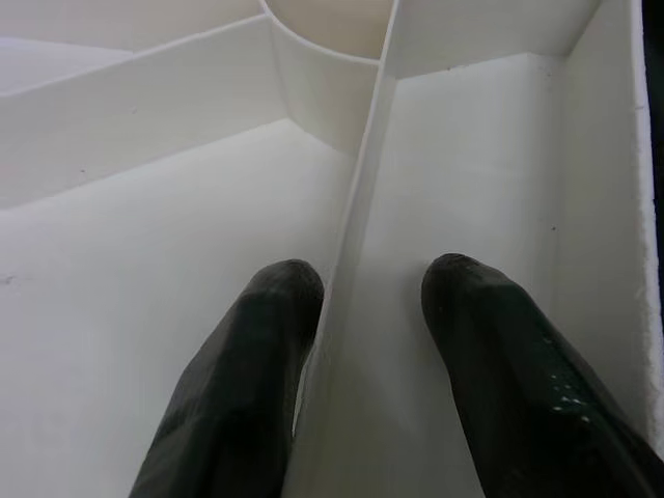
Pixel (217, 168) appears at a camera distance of 145 mm.
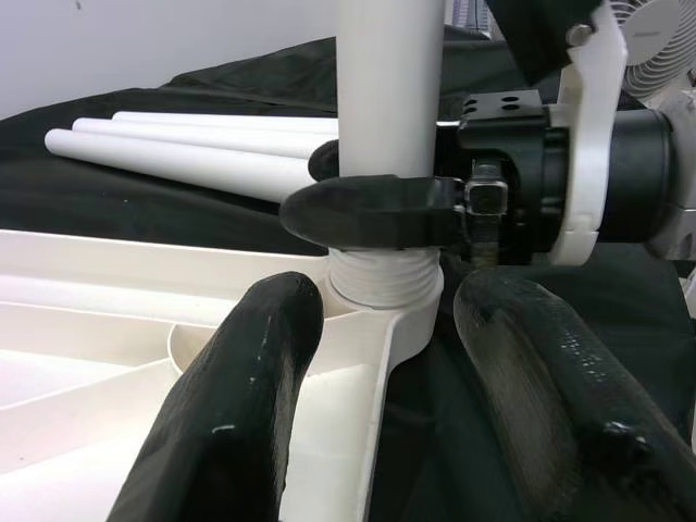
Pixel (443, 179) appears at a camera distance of 139 mm.
